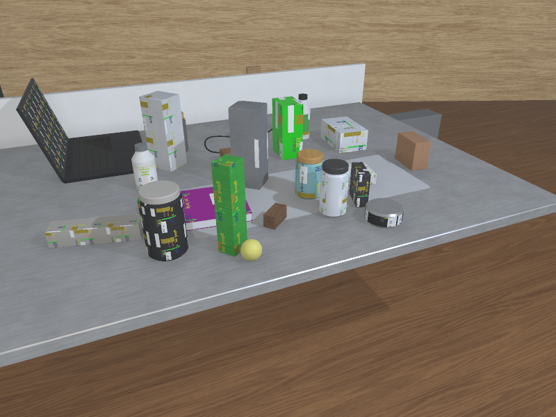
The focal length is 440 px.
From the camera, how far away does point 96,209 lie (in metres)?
1.051

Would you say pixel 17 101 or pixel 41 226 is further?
pixel 17 101

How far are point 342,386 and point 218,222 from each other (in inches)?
35.13

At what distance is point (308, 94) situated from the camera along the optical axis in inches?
68.27

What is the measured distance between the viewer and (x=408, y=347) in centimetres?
161.2

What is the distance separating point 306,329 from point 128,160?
91.4cm

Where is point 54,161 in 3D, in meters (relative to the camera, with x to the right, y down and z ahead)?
(-0.587, -0.123, 1.152)

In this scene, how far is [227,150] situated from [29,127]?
0.504m

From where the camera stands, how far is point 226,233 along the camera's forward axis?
2.825 ft

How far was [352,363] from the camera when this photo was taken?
1548 millimetres

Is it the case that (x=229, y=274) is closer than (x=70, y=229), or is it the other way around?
(x=229, y=274)

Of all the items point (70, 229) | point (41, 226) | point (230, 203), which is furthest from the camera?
point (41, 226)

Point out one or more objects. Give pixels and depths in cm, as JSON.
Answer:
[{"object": "ball", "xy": [251, 249], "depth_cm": 84.3}, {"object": "jar", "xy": [162, 220], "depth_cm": 81.7}, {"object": "box", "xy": [250, 140], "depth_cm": 107.4}]

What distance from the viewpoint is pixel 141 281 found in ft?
2.666

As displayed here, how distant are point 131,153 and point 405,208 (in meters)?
0.814

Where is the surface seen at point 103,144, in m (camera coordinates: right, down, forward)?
(-0.553, -0.204, 1.392)

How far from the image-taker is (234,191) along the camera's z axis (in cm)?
81.7

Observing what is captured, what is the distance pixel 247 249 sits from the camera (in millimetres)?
844
